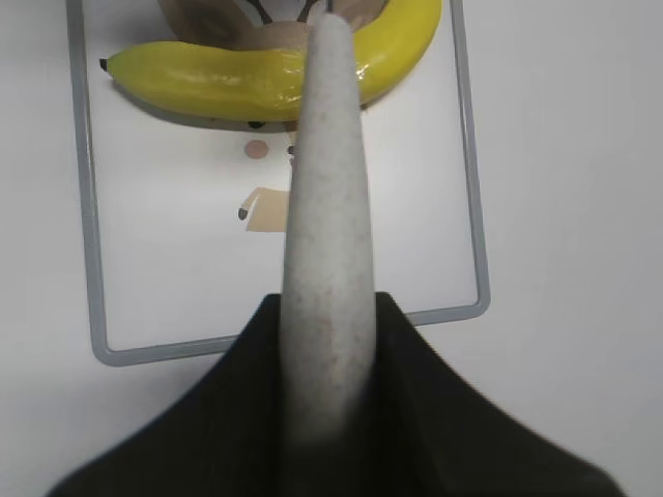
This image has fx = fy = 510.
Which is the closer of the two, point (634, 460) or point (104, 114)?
point (104, 114)
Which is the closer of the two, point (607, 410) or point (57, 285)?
point (57, 285)
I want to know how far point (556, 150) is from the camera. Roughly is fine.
approx. 12 inches
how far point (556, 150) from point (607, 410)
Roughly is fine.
approx. 6 inches
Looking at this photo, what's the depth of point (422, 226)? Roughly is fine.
approx. 12 inches
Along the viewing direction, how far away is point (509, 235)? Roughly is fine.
approx. 12 inches
